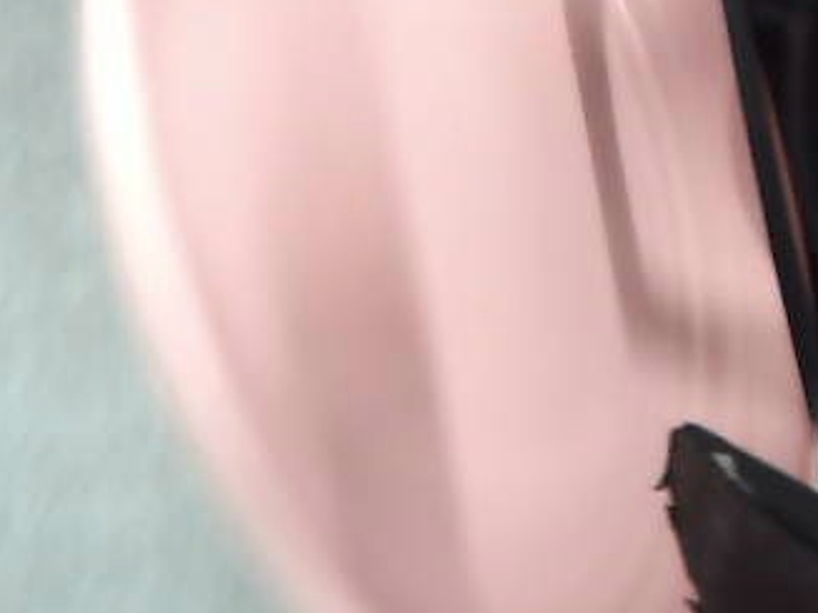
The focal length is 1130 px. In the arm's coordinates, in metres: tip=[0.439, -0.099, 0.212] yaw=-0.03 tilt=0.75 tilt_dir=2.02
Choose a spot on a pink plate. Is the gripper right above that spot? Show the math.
Pink plate: at (419, 123)
Spot straight below the gripper: (434, 493)
Error right in the picture ~ -0.003 m
Error up in the picture ~ 0.070 m
Picture right, in the arm's axes = (cos(yaw), sin(yaw)) = (cos(-0.03), sin(-0.03)) = (1.000, -0.030)
Picture up, in the arm's axes = (-sin(yaw), cos(yaw)) = (0.030, 1.000)
Move = error right * picture right + error up * picture up = -0.003 * (1.000, -0.030) + 0.070 * (0.030, 1.000) = (-0.001, 0.070) m
Goal = tip + move = (0.439, -0.099) + (-0.001, 0.070) = (0.438, -0.029) m
Distance to move = sqrt((-0.001)**2 + 0.070**2) = 0.070 m
Lined up (within 0.02 m)? 0.070 >= 0.02, so no
